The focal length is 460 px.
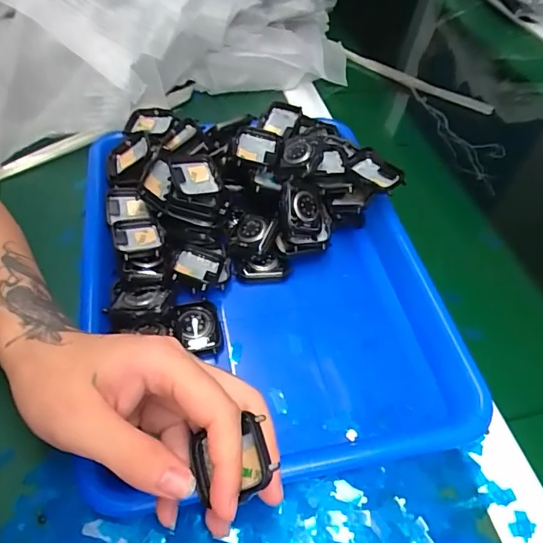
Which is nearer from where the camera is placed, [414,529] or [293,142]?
[414,529]

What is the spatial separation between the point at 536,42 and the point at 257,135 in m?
0.577

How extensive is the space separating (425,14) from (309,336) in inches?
30.74

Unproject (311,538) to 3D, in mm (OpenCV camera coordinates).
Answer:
(23, 149, 259)

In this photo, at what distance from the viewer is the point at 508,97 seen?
0.836m

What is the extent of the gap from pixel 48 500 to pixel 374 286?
0.262 m

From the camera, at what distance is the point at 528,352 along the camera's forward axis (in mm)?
404

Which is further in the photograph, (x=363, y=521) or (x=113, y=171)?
(x=113, y=171)

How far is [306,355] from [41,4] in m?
0.374

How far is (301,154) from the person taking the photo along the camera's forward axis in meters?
0.380

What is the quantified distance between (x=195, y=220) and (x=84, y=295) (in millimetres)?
103

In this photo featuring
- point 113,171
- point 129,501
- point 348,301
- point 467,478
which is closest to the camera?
point 129,501

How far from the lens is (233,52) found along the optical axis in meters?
0.501

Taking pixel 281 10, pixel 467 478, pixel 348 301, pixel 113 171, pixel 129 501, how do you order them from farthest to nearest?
pixel 281 10, pixel 113 171, pixel 348 301, pixel 467 478, pixel 129 501

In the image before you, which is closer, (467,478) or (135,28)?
(467,478)

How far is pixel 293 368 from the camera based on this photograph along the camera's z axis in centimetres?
33.4

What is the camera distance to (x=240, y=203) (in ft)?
1.332

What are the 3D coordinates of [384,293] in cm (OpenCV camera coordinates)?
(8.8, 1.7, 36.1)

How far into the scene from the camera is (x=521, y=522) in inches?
10.77

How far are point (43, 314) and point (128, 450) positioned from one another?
0.322ft

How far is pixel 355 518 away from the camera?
0.268 metres

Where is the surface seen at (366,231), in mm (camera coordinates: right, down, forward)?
(82, -35, 401)

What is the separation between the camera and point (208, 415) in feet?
0.680
